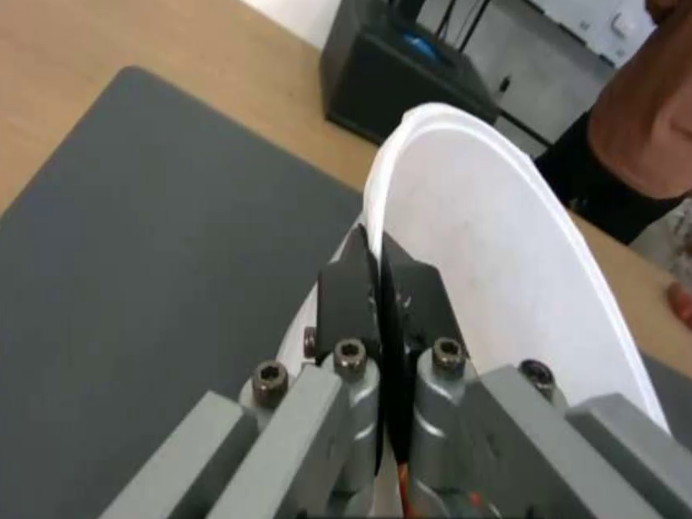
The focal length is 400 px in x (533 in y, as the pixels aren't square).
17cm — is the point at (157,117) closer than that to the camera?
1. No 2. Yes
1.
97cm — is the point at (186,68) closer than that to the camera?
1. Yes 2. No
1.
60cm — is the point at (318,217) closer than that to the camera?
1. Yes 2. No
1.
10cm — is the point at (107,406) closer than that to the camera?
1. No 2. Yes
1.
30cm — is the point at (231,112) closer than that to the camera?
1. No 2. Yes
1.
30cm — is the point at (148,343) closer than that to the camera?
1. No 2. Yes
2.
